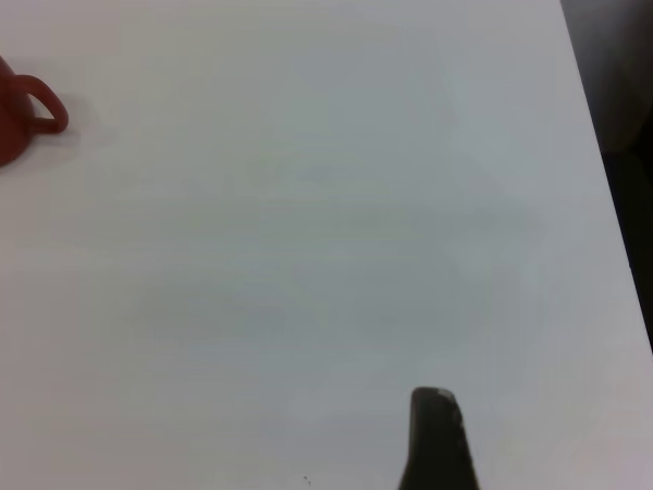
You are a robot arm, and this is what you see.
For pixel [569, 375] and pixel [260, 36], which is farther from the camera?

It would be pixel [260, 36].

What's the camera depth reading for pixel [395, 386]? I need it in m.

0.479 m.

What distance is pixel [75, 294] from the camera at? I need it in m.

Roughly 0.516 m from the viewpoint.

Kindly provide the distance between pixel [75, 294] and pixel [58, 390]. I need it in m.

About 0.076 m.

